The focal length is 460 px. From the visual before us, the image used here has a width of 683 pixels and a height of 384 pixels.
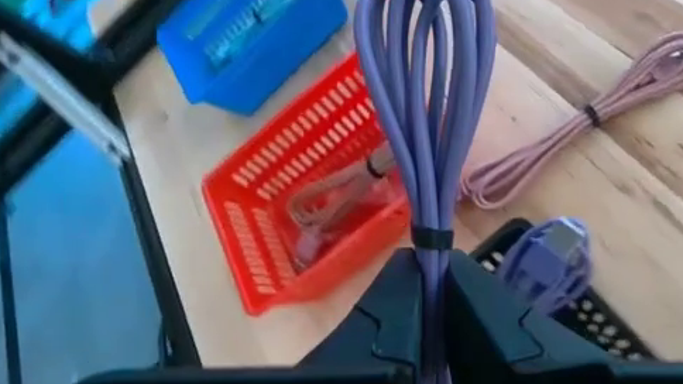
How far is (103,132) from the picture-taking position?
49.1 cm

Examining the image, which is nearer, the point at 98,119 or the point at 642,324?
the point at 642,324

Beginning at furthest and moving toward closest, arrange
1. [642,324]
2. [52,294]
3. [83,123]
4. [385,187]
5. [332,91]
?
[52,294]
[83,123]
[332,91]
[385,187]
[642,324]

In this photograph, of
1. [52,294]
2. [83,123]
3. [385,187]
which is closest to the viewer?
[385,187]

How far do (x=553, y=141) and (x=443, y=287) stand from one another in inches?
8.26

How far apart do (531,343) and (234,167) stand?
0.957 feet

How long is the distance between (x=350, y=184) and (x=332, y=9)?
0.169 m

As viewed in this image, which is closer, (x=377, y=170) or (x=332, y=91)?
(x=377, y=170)

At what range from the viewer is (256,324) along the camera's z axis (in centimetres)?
34.0

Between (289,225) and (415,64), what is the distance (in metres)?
0.269

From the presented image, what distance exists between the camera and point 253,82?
390mm

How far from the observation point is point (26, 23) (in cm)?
47.7

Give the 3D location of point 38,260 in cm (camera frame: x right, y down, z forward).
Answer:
(-123.5, 28.1, 201.1)

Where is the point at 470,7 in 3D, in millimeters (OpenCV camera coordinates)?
(26, -37, 89)

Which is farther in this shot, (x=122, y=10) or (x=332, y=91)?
(x=122, y=10)

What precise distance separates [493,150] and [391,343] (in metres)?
0.247

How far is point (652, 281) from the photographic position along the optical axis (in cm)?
21.9

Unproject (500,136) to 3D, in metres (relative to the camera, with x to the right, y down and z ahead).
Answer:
(0.104, -0.036, 0.287)

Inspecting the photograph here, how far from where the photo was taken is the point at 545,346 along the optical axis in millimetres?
59

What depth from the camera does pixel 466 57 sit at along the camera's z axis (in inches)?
3.52

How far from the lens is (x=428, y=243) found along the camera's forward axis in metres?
0.093

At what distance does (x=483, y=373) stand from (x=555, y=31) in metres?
0.288

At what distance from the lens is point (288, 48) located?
0.382m
